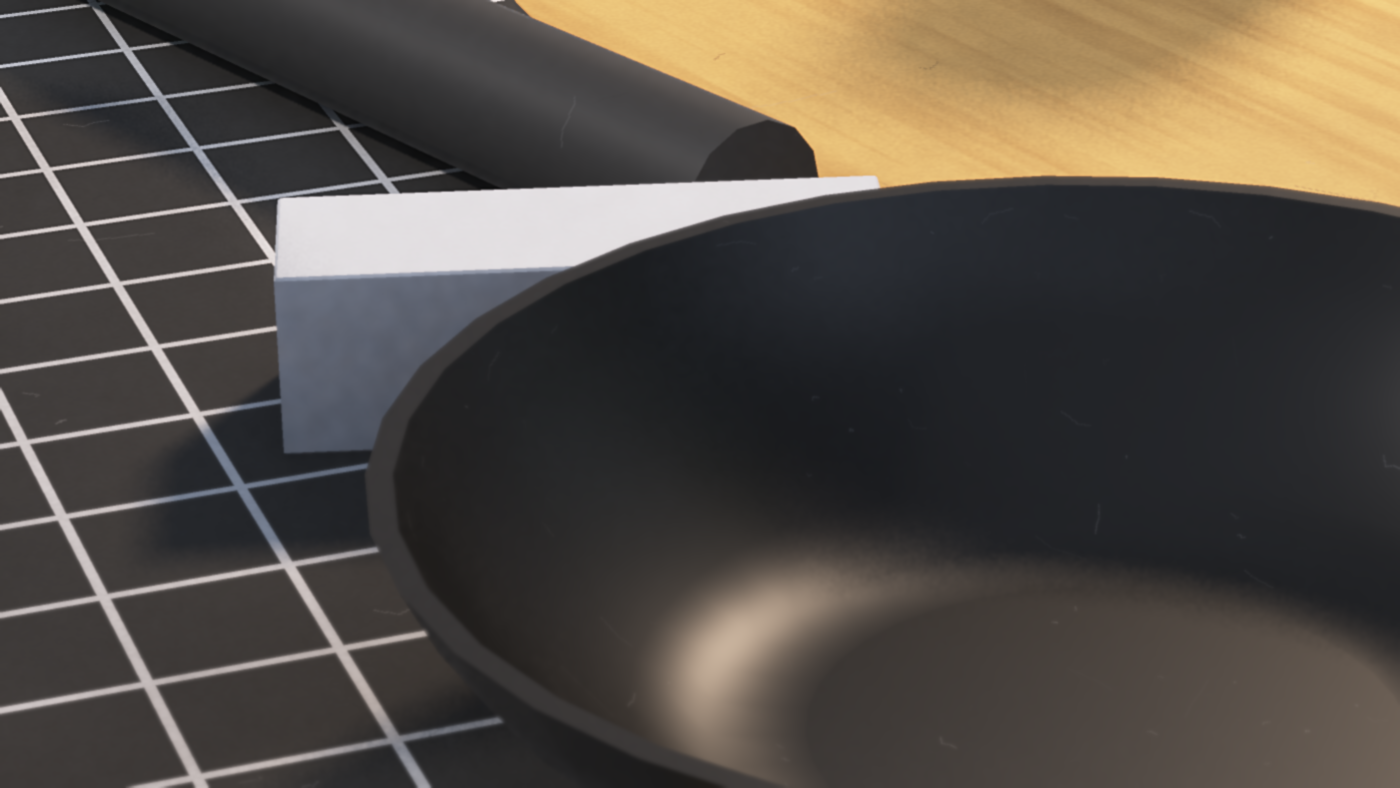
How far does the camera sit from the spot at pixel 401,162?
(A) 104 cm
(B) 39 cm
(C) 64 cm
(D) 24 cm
(C) 64 cm
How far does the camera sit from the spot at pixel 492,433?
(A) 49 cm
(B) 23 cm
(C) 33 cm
(A) 49 cm
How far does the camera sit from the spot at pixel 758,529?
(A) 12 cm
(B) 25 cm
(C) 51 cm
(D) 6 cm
(C) 51 cm
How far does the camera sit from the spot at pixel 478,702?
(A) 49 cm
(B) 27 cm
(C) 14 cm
(A) 49 cm
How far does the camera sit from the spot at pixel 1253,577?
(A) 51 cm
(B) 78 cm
(A) 51 cm
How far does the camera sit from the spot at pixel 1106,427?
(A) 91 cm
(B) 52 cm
(B) 52 cm
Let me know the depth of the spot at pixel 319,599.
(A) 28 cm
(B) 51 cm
(B) 51 cm
